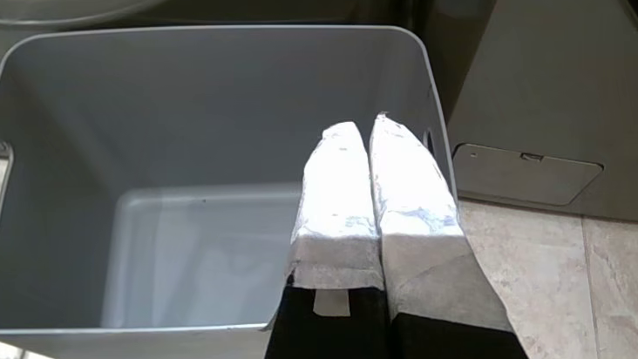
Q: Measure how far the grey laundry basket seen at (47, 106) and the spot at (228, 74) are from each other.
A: ~17.8 cm
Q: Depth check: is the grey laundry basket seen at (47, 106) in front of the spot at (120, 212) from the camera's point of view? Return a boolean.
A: true
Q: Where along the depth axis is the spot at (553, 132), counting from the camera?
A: ~57.7 cm
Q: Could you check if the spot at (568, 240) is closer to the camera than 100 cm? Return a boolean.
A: true
